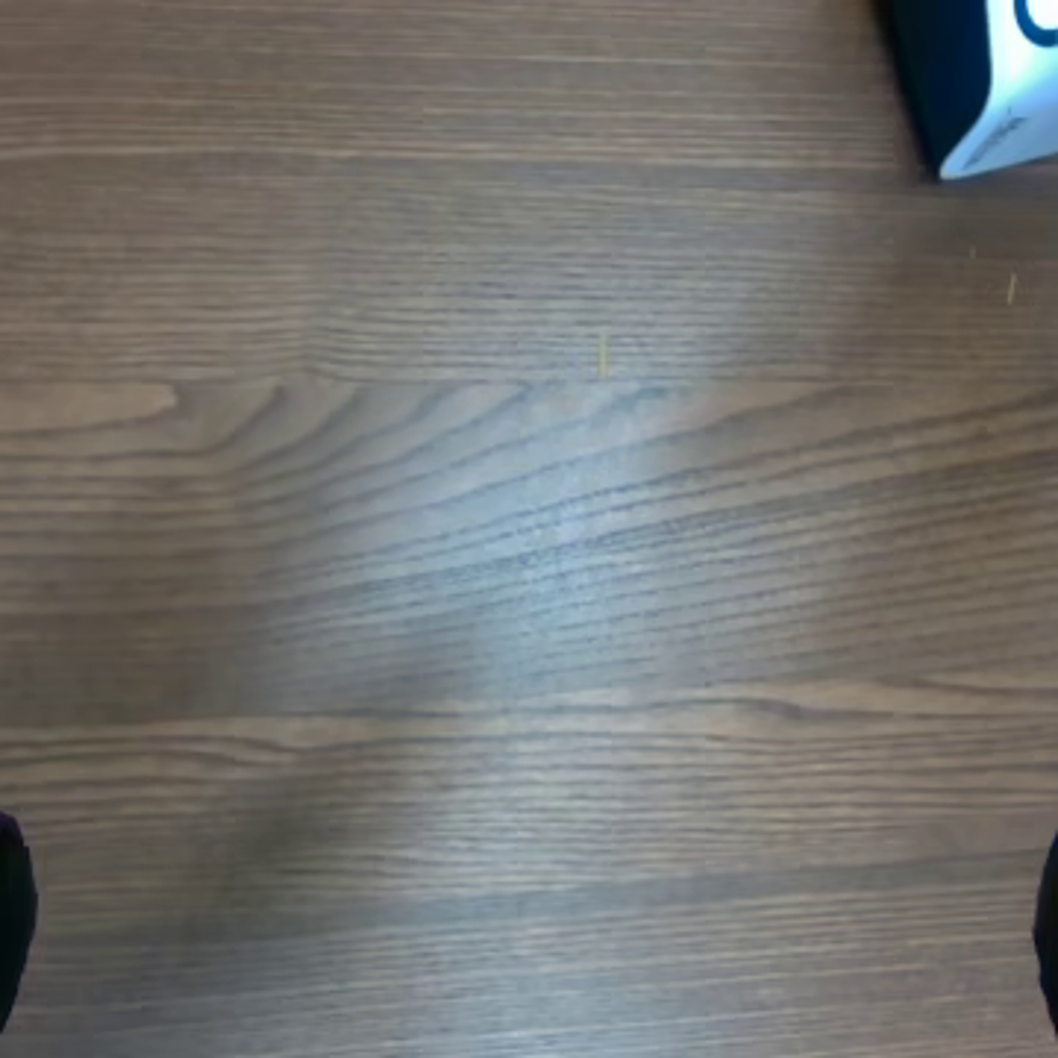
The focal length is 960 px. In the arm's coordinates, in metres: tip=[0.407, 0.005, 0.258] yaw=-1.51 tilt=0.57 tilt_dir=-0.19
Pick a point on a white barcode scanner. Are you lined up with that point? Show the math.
White barcode scanner: pixel (1030, 72)
Spot straight below the gripper: (404, 690)
Offset right in the picture ≈ 0.219 m
Offset up in the picture ≈ 0.228 m
Picture right, in the arm's axes = (cos(yaw), sin(yaw)) = (cos(-1.51), sin(-1.51)) = (0.061, -0.998)
Picture up, in the arm's axes = (-sin(yaw), cos(yaw)) = (0.998, 0.061)
Move = offset right × picture right + offset up × picture up = 0.219 × (0.061, -0.998) + 0.228 × (0.998, 0.061) = (0.241, -0.205) m
Goal = tip + move = (0.407, 0.005) + (0.241, -0.205) = (0.648, -0.200) m
Distance to move = √(0.241² + (-0.205)²) = 0.316 m
Lined up (within 0.02 m)? 0.316 ≥ 0.02, so no
